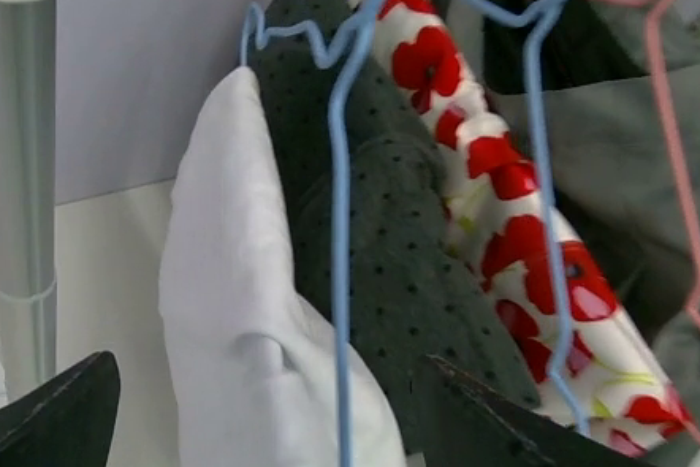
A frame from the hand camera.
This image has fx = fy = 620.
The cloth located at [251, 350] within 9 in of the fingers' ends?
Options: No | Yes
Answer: Yes
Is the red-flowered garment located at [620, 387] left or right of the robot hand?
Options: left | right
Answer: right
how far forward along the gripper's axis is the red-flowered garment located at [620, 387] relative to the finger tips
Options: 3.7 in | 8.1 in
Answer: 3.7 in
